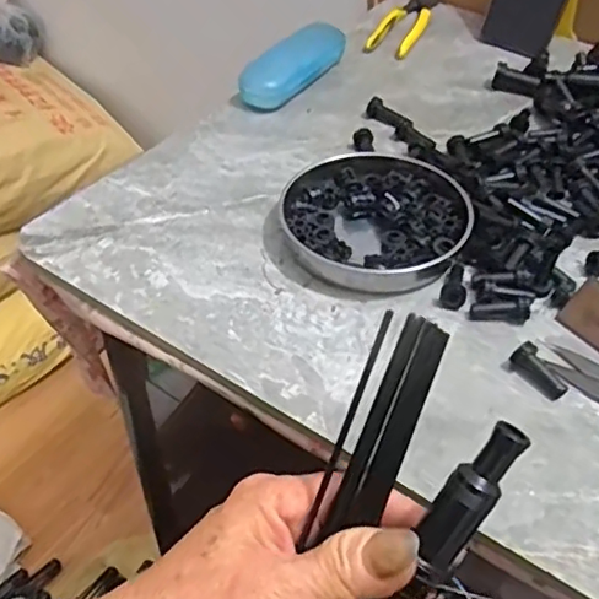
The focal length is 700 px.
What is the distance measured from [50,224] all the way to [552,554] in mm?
423

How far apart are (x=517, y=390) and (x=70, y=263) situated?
0.327 meters

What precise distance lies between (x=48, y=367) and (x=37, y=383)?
1.65 inches

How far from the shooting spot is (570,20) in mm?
817

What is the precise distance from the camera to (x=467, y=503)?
0.249 m

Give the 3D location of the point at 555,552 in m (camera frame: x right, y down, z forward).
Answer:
(0.133, 0.132, 0.364)

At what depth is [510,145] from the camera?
62.6 centimetres

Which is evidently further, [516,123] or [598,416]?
[516,123]

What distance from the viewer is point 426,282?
507 mm

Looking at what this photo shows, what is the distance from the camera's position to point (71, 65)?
68.79 inches

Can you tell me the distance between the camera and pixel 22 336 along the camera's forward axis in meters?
1.347

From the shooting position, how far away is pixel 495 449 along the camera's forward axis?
24.7cm

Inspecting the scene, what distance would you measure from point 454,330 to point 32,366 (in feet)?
3.682

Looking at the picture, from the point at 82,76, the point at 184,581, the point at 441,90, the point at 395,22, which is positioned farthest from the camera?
the point at 82,76

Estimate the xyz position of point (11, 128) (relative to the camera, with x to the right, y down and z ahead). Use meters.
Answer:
(-0.506, -0.301, 1.228)

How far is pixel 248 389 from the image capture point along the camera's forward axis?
0.440 metres

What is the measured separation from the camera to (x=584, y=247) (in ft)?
1.770

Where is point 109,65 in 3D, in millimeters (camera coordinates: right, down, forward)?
(-481, -593, 1774)

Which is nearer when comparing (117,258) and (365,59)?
(117,258)

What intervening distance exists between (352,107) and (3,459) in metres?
1.021

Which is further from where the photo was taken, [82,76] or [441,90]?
[82,76]

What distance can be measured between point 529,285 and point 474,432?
138mm

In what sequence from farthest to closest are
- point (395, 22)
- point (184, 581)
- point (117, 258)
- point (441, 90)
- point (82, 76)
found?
point (82, 76), point (395, 22), point (441, 90), point (117, 258), point (184, 581)
